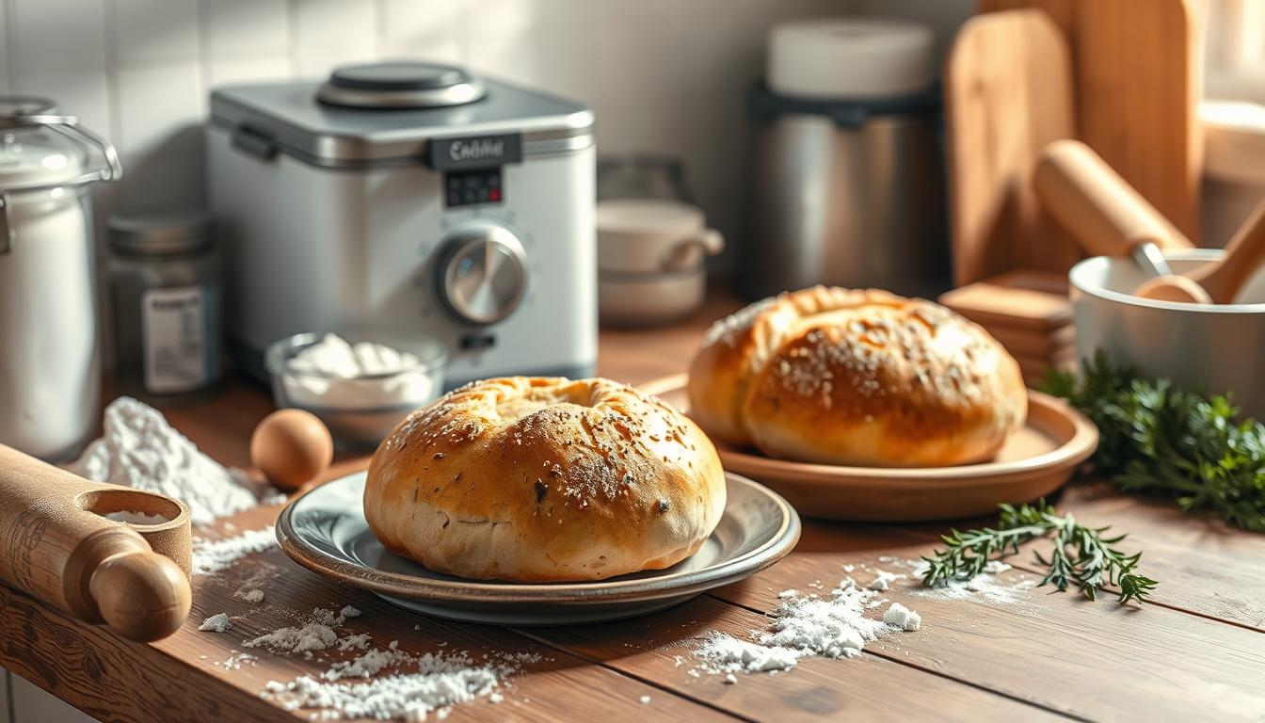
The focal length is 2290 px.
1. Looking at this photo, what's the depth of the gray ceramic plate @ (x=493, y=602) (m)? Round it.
about 1.07 meters
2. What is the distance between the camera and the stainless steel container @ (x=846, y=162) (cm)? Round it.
about 176 centimeters
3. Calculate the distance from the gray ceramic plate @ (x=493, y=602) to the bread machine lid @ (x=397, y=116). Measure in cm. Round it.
about 49 centimeters
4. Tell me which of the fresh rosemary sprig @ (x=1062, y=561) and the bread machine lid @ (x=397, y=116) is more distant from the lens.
the bread machine lid
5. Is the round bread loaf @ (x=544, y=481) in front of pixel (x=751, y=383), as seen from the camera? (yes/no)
yes
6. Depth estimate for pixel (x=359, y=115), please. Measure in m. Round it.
about 1.48 meters
